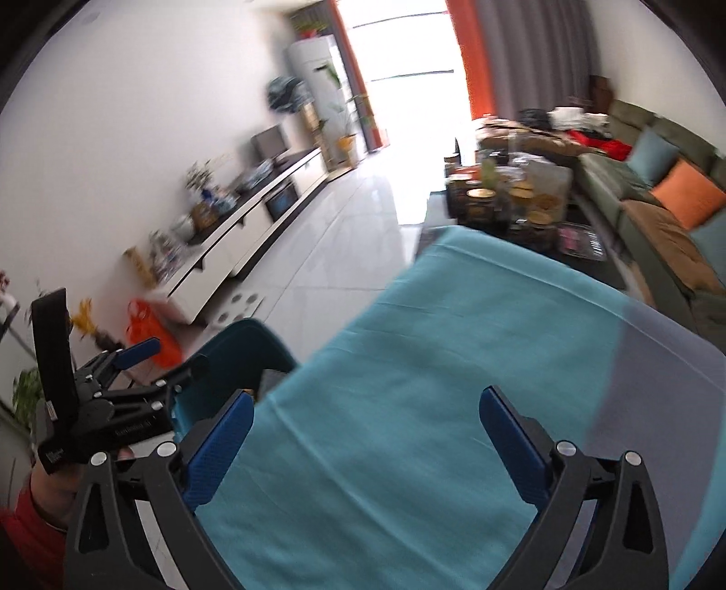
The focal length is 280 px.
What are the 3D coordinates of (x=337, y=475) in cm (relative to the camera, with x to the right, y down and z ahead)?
(-1.9, 10.9, 16.8)

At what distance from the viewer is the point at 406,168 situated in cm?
255.0

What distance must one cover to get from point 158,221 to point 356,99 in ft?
8.84

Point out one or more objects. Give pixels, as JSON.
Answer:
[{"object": "red sleeve", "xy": [27, 527]}]

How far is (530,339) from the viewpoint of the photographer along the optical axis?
0.20m

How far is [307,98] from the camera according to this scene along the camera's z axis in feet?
7.45

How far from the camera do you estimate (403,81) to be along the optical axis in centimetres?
258.2

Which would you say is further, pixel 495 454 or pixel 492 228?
pixel 492 228

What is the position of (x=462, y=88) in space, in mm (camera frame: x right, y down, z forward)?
(1153, -2711, 2359)

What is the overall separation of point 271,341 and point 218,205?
1757 millimetres

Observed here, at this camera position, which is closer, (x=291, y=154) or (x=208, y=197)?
(x=208, y=197)

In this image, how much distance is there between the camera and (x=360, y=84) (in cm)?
253.1

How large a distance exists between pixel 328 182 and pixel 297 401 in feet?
9.65

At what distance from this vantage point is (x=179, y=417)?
29.5 centimetres

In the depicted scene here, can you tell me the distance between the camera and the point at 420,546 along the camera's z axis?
0.409 ft

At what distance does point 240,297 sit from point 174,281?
45.5 cm

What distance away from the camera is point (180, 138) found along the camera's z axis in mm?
1395

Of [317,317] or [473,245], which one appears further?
[317,317]
